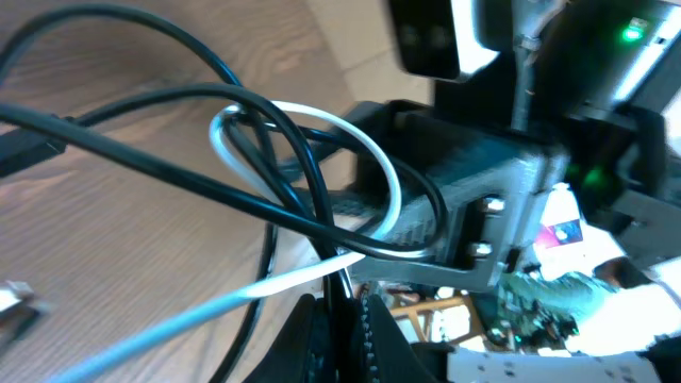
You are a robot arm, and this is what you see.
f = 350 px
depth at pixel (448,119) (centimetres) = 15.6
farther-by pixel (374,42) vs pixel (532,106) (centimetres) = 58.2
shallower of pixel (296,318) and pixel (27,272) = pixel (296,318)
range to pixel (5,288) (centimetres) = 22.6
